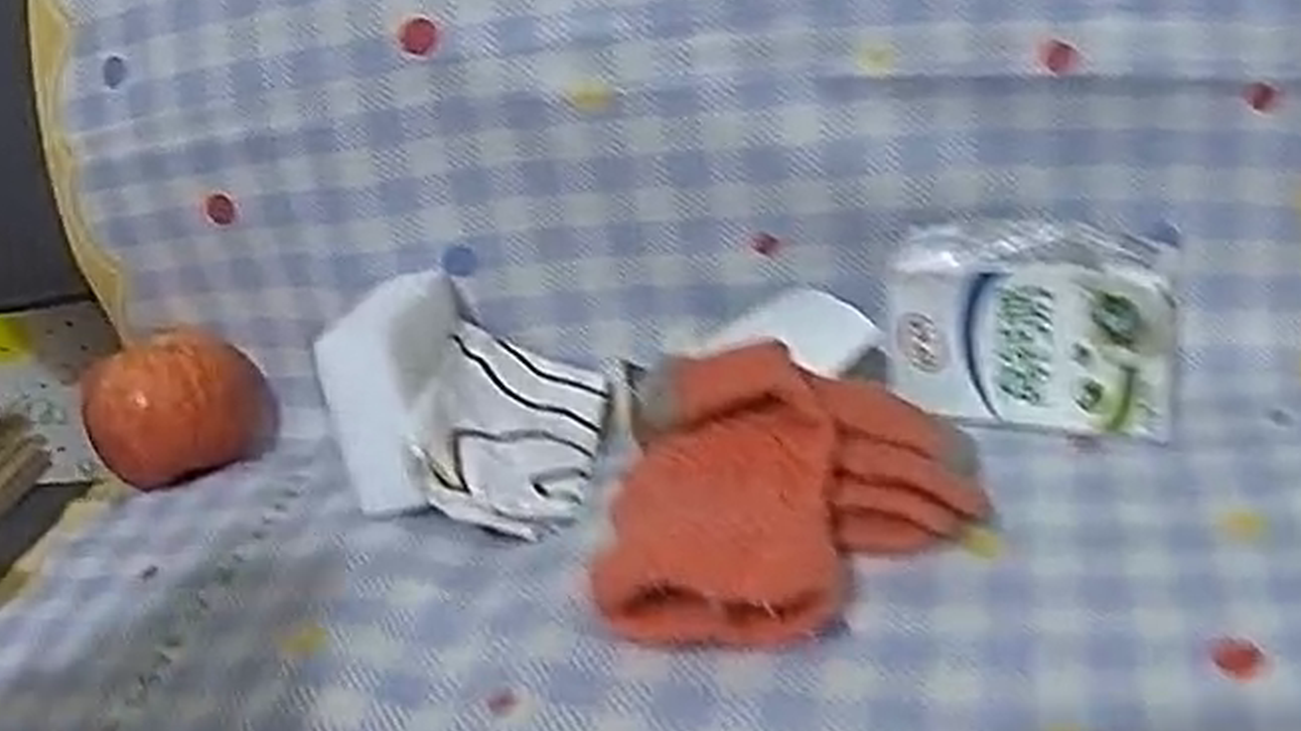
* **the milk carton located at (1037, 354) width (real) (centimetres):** 11
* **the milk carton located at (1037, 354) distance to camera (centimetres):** 45
